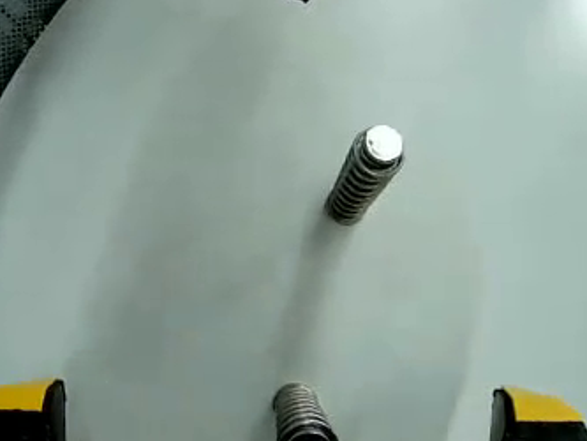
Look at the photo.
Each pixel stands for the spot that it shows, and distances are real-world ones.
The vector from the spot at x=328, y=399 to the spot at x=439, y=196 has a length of 10.0 centimetres.
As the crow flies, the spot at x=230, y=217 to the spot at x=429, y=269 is 8.7 centimetres.
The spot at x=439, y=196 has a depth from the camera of 16.1 centimetres.
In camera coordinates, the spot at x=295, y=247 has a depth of 15.1 centimetres.
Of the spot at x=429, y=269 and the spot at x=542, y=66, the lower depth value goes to the spot at x=429, y=269.
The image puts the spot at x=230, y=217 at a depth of 15.3 centimetres.
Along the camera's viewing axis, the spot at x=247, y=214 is 15.4 centimetres out.
